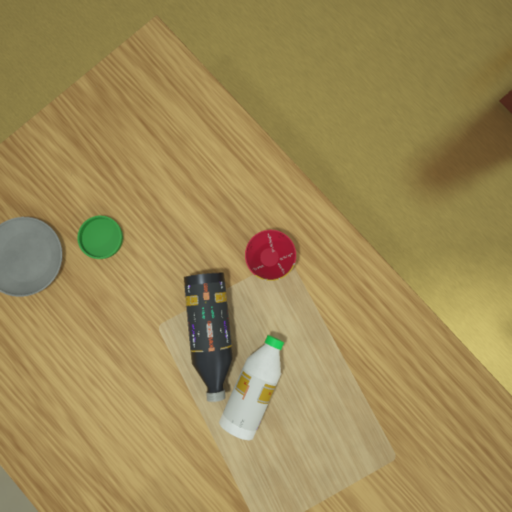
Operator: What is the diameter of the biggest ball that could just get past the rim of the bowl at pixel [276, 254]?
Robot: 3.1 inches
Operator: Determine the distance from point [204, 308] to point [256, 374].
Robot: 5.1 inches
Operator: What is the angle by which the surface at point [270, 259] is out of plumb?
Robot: 90 degrees
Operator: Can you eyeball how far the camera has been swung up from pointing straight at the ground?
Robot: 5 degrees
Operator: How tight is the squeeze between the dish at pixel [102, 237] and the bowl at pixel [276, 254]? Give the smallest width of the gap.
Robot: 8.5 inches
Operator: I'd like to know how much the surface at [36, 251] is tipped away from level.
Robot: 0 degrees
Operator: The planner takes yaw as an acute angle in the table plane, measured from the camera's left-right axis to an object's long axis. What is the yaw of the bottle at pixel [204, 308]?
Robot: 84 degrees
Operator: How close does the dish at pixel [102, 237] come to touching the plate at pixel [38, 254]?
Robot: 1.1 inches
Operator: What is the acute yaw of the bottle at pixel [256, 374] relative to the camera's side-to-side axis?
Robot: 66 degrees
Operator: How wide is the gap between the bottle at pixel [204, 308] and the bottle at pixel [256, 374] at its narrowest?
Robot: 0.2 inches
